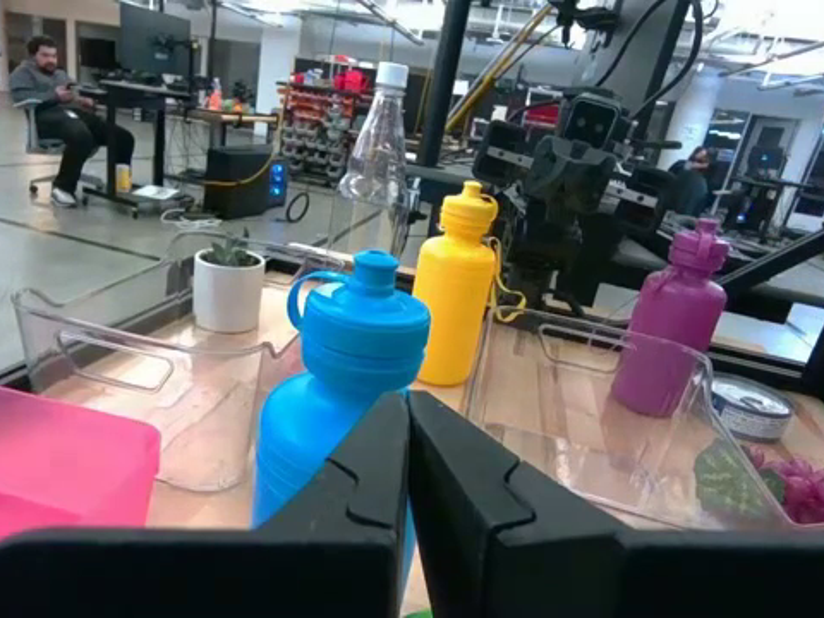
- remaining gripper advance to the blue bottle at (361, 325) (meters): 0.076
